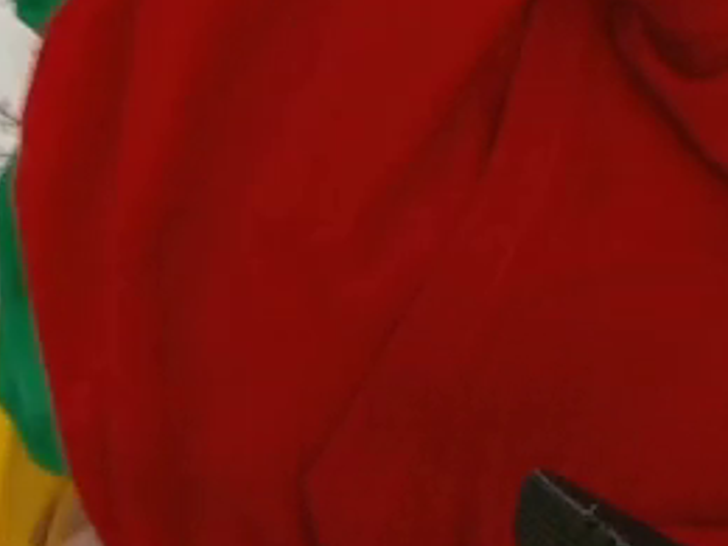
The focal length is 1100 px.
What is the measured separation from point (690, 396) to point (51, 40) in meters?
0.159

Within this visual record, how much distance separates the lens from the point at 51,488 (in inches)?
11.51

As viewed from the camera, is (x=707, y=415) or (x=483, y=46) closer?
(x=483, y=46)

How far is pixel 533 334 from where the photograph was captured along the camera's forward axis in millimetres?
237

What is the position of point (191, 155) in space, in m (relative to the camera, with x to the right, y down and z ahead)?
(-0.035, -0.024, 0.223)

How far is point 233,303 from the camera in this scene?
8.84 inches

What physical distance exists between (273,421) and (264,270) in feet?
0.102

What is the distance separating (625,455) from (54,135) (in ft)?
0.462

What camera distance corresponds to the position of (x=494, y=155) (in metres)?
0.235

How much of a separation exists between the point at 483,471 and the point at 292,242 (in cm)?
6.2

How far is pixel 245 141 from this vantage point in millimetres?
228

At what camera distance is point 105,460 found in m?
0.227

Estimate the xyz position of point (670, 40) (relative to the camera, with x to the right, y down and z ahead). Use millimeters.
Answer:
(61, -47, 237)

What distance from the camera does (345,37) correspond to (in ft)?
0.760

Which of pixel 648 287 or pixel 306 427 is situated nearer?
pixel 306 427

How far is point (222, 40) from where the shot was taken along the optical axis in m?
0.224

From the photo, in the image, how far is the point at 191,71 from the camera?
0.220 m

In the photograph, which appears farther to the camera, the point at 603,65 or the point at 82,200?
the point at 603,65

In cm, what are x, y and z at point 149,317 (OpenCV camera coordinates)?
(-4.4, 0.9, 22.1)

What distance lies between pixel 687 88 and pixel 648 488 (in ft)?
0.282
